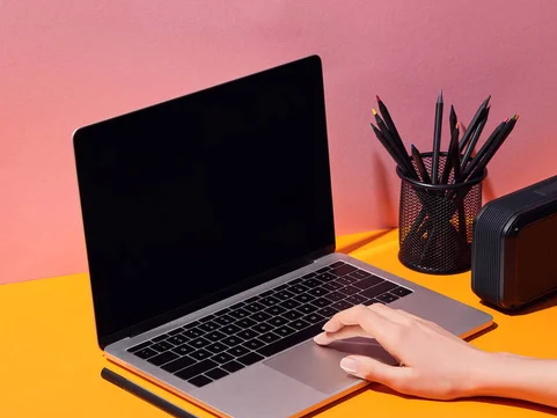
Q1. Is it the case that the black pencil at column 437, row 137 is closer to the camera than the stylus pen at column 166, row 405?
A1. No.

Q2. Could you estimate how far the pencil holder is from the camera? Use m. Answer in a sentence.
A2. Measured from the camera, the pencil holder is 1.83 m away.

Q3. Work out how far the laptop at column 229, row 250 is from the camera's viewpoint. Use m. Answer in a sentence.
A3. The picture puts the laptop at column 229, row 250 at a depth of 1.77 m.

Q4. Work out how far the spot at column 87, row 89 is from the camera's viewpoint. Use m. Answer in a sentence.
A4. The distance between the lens and the spot at column 87, row 89 is 1.78 m.

